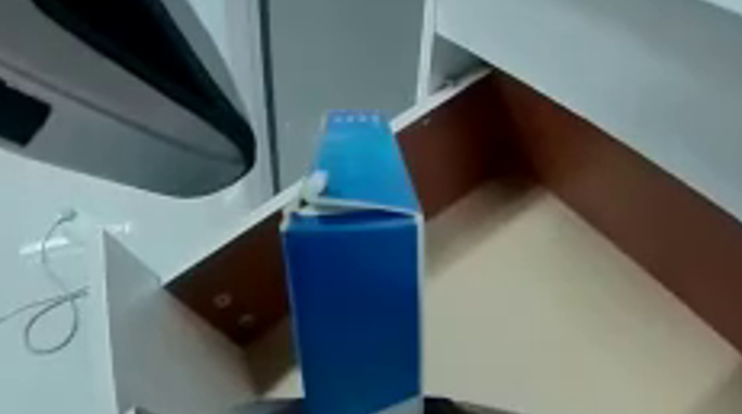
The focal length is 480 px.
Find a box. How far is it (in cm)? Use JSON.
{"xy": [354, 229], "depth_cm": 8.4}
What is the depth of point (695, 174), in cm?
17.3
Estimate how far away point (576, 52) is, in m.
0.217
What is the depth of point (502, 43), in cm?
26.4
